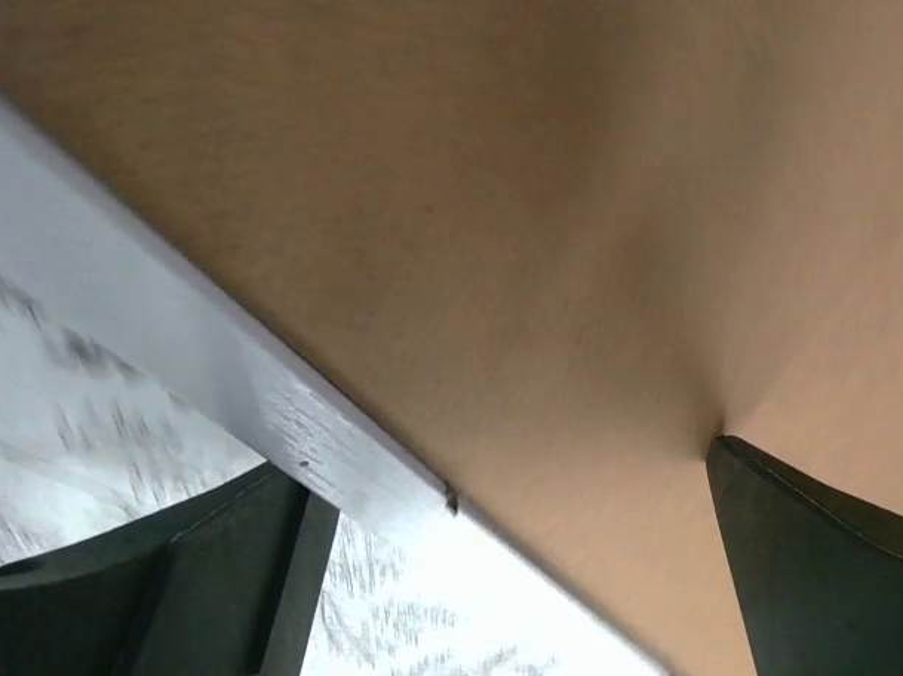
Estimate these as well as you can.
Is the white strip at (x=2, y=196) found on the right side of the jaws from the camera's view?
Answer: no
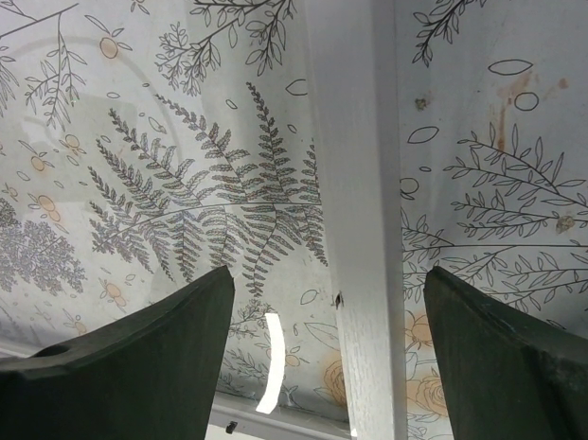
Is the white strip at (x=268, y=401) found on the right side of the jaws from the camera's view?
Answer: no
